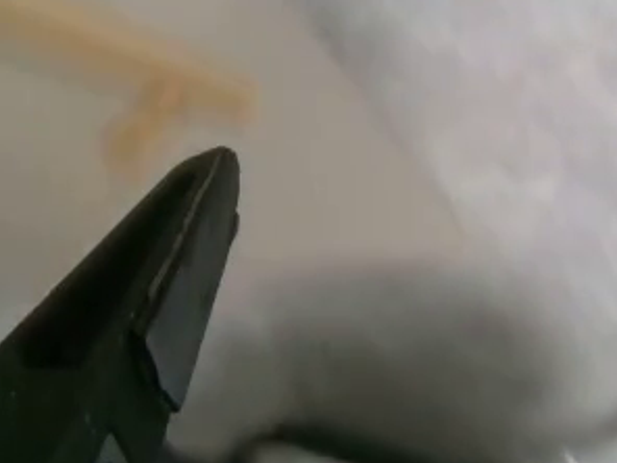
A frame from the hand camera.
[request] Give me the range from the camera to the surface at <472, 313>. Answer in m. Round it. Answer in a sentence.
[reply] The scene depth at the surface at <472, 313> is 0.73 metres.
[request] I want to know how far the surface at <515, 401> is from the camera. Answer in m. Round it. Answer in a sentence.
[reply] Along the camera's viewing axis, the surface at <515, 401> is 0.73 metres out.
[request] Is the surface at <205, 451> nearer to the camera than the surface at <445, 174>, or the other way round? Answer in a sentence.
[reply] In this photo, of the surface at <445, 174> and the surface at <205, 451>, the one closer to the camera is the surface at <445, 174>.
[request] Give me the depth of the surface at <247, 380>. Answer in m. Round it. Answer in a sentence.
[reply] The surface at <247, 380> sits 0.82 metres from the camera.
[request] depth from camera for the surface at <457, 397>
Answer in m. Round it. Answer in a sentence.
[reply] From where the picture was taken, the surface at <457, 397> is about 0.75 metres away.
